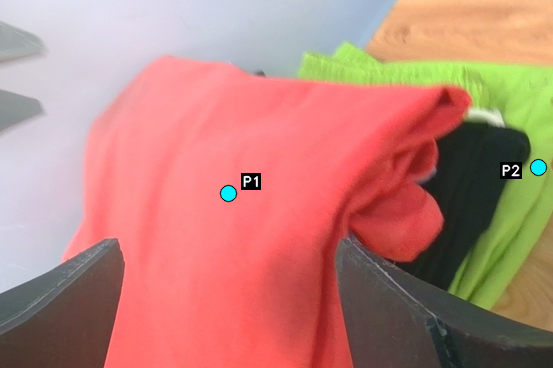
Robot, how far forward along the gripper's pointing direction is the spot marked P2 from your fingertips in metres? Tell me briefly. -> The spot marked P2: 0.094 meters.
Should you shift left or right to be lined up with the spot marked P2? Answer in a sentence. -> Pretty sure it's right.
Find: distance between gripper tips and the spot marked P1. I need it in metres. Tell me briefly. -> 0.073 meters away.
